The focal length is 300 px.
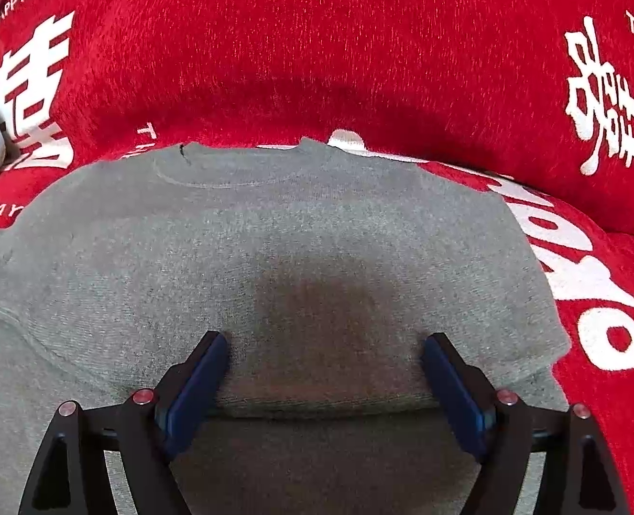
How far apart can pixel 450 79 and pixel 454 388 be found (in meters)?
0.247

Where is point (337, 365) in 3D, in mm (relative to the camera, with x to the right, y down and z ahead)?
(8, 42, 109)

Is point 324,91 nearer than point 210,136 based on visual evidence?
Yes

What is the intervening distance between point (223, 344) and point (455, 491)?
0.107 metres

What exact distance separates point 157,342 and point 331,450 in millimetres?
88

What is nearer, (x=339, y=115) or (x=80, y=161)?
(x=339, y=115)

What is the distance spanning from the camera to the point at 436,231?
172mm

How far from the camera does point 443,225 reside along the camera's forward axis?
0.177 meters

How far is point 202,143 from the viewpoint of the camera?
301 mm

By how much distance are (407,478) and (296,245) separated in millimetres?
128

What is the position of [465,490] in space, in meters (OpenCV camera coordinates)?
(0.056, 0.088, 0.074)

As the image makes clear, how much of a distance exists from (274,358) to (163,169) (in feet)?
0.688

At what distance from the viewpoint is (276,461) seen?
8.6 centimetres

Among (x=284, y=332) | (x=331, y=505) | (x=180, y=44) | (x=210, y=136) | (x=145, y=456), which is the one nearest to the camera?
(x=145, y=456)

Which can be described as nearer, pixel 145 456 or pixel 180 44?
pixel 145 456

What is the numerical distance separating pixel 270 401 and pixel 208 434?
1.12 inches

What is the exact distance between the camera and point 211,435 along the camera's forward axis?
90 mm

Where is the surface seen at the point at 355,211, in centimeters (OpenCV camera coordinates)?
(2.5, -3.0, 19.0)

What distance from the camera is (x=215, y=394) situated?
93 millimetres

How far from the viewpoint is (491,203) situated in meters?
0.197

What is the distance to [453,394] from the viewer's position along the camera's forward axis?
0.256ft

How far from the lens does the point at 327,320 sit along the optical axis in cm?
12.6

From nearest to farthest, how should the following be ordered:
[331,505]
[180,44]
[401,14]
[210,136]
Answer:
1. [331,505]
2. [401,14]
3. [180,44]
4. [210,136]
